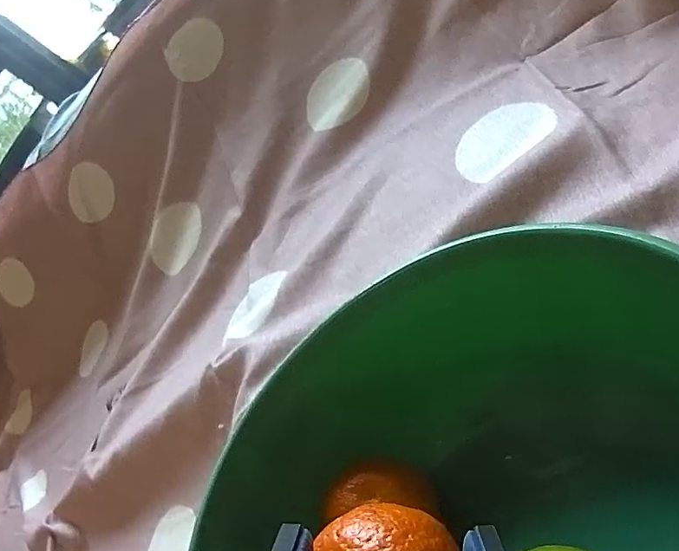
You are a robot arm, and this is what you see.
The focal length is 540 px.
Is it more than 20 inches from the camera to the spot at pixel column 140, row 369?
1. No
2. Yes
1
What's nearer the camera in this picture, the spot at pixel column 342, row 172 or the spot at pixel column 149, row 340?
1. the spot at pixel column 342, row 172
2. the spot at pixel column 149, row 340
1
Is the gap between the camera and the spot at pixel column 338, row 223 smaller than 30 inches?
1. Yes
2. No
1
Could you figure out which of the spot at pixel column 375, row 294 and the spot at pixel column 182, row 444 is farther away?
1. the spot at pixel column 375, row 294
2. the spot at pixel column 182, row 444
2
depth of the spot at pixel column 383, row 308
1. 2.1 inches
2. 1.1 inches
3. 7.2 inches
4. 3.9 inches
3
